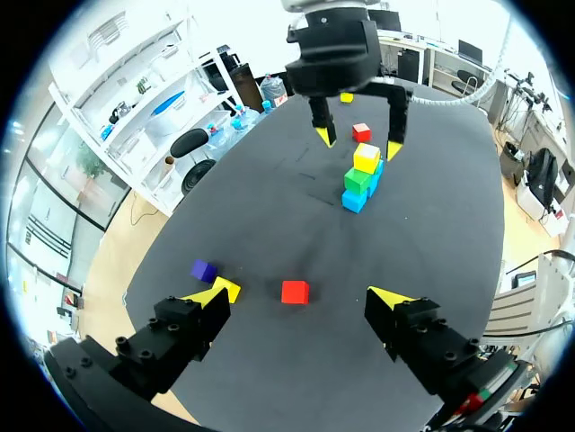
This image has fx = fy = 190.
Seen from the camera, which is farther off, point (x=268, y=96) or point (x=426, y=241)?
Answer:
point (x=268, y=96)
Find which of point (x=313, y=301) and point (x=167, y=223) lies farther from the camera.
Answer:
point (x=167, y=223)
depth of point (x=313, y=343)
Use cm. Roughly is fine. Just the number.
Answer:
22
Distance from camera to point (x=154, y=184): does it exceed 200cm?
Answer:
no
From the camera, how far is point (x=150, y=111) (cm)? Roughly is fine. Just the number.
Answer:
109
